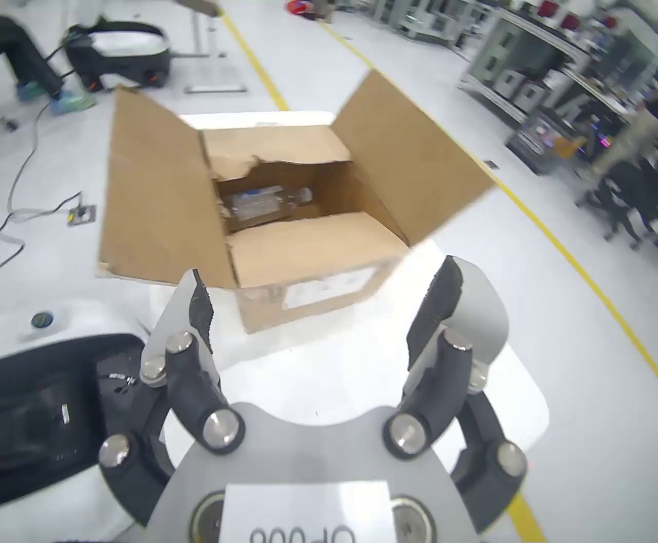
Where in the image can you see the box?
(154, 205)

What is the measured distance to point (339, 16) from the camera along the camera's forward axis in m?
3.81

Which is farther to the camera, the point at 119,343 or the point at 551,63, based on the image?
the point at 551,63

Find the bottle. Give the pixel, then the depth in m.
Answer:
(267, 200), 0.459 m

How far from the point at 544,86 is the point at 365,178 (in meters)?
3.45

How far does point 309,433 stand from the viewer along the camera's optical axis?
0.197 feet

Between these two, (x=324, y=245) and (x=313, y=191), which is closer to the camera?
(x=324, y=245)

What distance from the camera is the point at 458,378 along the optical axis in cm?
7.1

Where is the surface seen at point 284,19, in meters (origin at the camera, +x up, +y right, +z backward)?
(3.431, -0.465, -3.222)

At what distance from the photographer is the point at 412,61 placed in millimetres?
3176

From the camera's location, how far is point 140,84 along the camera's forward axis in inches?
66.99

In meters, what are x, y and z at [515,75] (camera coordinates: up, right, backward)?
(2.052, 2.147, -2.417)

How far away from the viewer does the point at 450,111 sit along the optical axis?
250.4 cm

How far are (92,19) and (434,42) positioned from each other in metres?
4.96

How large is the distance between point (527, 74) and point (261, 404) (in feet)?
12.64

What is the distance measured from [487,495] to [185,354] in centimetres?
9.8

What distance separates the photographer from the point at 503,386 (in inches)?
16.61

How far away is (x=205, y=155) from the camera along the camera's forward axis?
0.36 metres

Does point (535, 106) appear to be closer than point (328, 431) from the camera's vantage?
No
